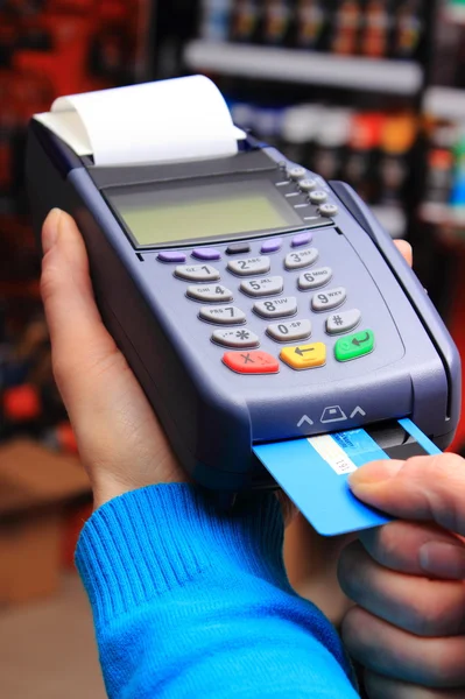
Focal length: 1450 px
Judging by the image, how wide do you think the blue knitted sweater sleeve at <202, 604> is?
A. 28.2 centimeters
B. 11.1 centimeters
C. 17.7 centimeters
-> B
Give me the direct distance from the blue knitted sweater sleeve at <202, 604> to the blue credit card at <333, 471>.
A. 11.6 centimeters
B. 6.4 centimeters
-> B
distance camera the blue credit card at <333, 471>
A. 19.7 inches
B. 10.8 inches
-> A
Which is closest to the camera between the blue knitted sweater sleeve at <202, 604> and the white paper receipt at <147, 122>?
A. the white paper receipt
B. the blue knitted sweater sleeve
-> B
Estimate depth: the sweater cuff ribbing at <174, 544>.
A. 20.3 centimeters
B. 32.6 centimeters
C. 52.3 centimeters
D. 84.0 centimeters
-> C
